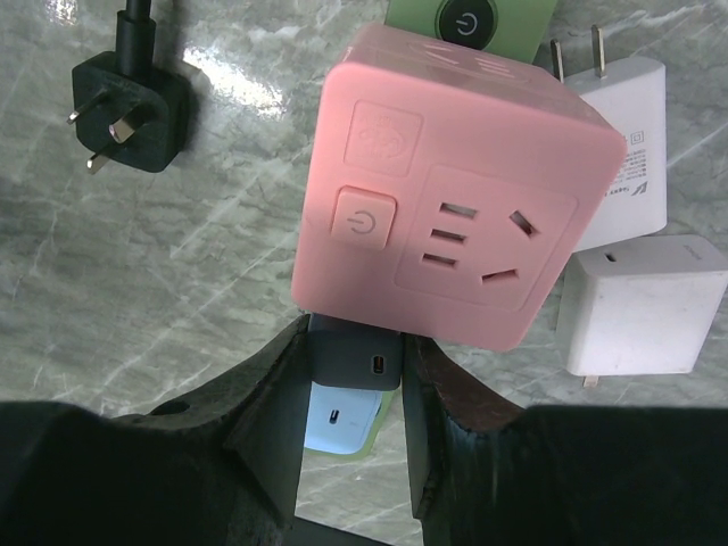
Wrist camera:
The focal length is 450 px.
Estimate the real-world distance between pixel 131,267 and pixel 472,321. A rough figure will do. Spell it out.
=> one hundred eighty-two millimetres
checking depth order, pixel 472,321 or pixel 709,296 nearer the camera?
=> pixel 472,321
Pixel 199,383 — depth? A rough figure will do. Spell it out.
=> two hundred sixty-four millimetres
